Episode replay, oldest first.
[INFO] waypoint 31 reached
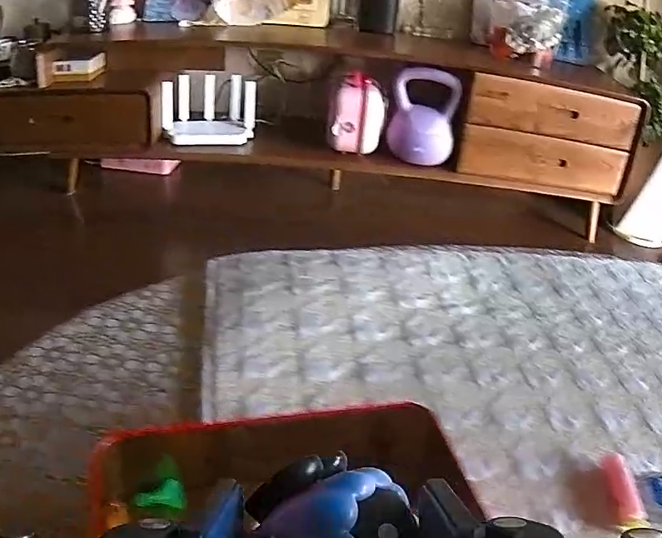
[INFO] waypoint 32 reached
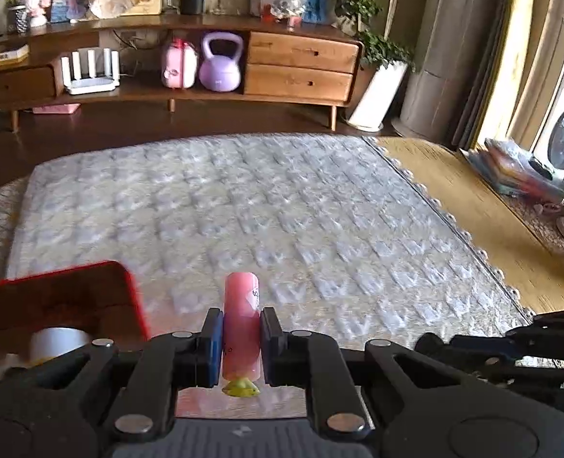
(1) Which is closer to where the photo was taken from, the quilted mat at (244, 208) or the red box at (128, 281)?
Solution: the red box
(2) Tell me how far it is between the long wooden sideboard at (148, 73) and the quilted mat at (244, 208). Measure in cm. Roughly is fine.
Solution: approximately 149 centimetres
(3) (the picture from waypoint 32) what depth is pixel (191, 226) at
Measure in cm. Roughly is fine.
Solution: approximately 36 centimetres
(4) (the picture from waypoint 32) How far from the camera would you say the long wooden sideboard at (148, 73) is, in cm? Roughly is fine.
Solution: approximately 155 centimetres
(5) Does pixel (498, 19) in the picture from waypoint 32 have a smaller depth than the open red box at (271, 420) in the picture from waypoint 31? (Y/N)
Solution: N
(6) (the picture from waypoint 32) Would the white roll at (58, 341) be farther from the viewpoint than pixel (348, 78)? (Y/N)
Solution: N
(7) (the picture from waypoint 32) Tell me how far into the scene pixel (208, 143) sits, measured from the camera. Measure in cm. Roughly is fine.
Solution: approximately 49 centimetres
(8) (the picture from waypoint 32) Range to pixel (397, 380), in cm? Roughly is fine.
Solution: approximately 7 centimetres
